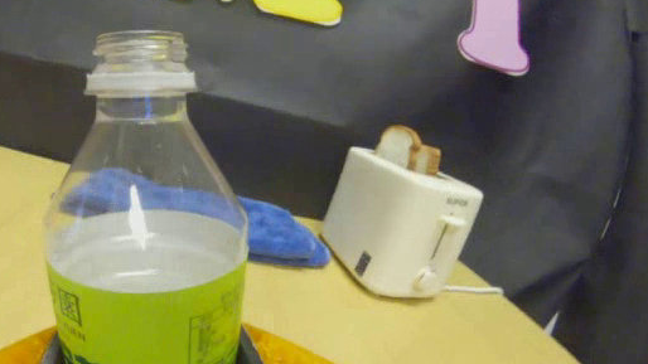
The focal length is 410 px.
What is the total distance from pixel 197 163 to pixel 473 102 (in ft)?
2.192

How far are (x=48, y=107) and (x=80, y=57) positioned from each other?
0.388 feet

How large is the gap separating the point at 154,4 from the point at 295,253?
0.507 metres

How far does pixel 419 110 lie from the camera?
0.675 meters

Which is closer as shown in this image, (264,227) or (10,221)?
(10,221)

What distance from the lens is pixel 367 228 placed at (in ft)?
1.679

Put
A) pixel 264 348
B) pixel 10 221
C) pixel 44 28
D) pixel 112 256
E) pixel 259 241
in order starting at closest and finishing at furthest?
pixel 112 256, pixel 264 348, pixel 10 221, pixel 259 241, pixel 44 28

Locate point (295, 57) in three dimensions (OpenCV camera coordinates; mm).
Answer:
(-36, -225, 629)

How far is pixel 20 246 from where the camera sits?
301 millimetres

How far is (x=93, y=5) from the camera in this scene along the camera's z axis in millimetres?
555

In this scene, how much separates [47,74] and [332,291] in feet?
1.977

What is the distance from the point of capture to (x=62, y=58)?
556 mm

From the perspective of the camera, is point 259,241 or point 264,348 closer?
point 264,348

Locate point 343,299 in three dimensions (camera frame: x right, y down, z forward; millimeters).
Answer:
(31, 150, 453)

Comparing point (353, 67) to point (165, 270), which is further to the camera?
point (353, 67)

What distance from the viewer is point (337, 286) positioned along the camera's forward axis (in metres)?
0.479

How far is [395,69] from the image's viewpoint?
2.147 ft

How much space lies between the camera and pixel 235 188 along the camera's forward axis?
66.2 cm

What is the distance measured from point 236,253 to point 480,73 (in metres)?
0.684

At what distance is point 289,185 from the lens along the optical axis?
0.673m

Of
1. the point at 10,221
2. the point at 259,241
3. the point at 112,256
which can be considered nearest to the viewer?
the point at 112,256

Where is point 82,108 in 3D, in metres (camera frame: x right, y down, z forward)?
(-0.399, -0.141, 0.579)

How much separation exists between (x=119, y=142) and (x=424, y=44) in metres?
0.650
